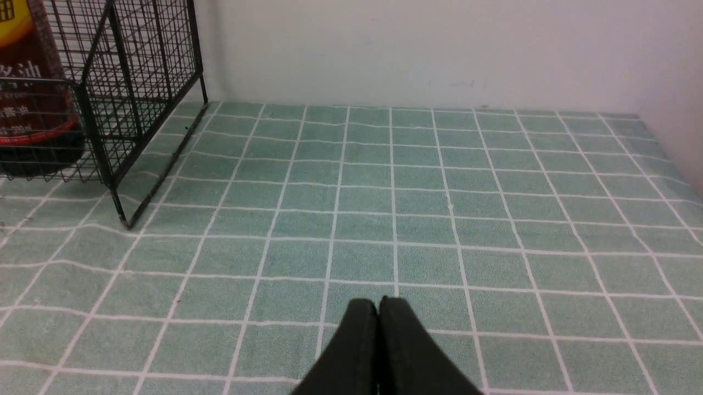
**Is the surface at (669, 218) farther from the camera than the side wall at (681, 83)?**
No.

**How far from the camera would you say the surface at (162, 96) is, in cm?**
52.4 centimetres.

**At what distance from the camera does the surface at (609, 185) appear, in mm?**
467 millimetres.

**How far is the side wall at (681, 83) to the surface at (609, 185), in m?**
0.205 metres.

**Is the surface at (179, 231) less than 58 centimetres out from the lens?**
Yes.

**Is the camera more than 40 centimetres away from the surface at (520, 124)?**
Yes.

